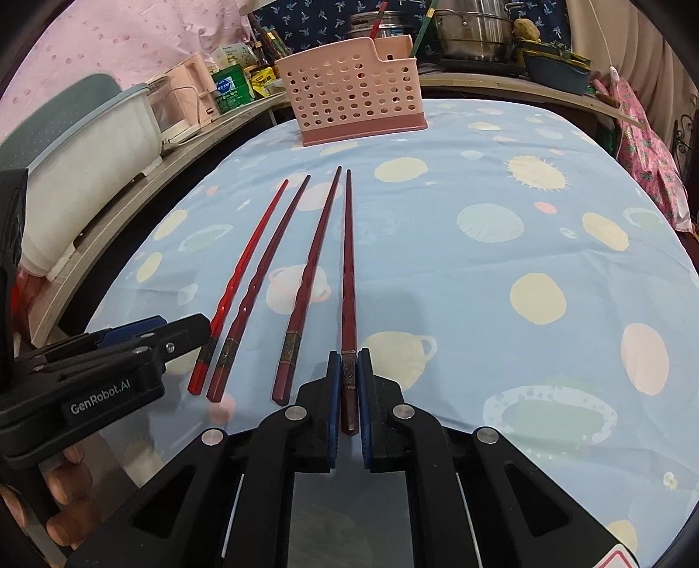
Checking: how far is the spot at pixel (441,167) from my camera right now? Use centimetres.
23 centimetres from the camera.
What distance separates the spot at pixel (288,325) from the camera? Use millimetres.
The spot at pixel (288,325) sits about 150 millimetres away.
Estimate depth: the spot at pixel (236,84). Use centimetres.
Approximately 60 centimetres.
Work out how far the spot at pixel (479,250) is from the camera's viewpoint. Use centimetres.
I'd say 15 centimetres.
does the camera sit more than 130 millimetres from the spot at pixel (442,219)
Yes.
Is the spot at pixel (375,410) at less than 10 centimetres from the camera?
Yes.
